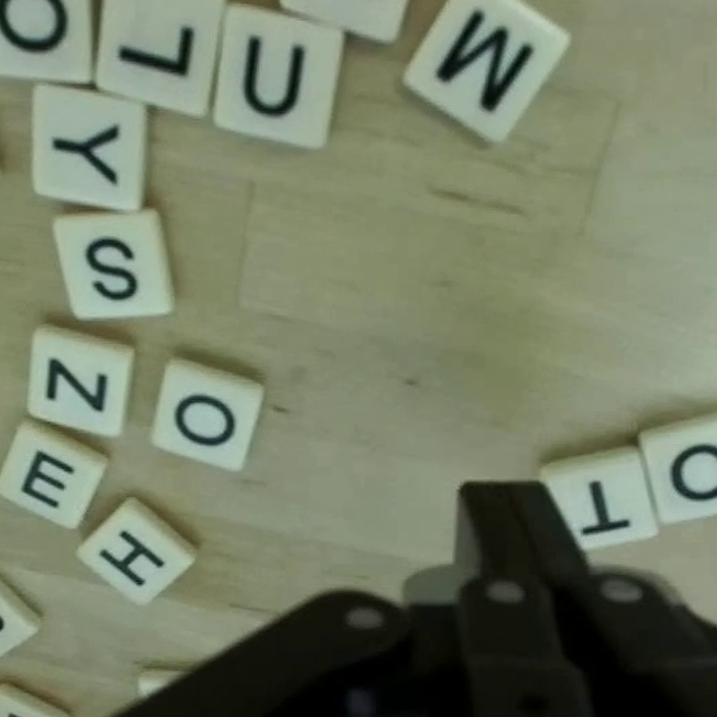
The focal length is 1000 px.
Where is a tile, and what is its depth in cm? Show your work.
Location: (495, 45)
Opposite edges: (433, 23), (537, 92)
Span in pixels = √((537 - 433)² + (92 - 23)²) = 125 px
Physical span ≈ 1.9 cm
Depth = focal length × physical span / span in pixels = 1000 × 1.9 / 125 = 15.2 cm
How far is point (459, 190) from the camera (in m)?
0.166
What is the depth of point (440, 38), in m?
0.152
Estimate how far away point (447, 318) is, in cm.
17.7
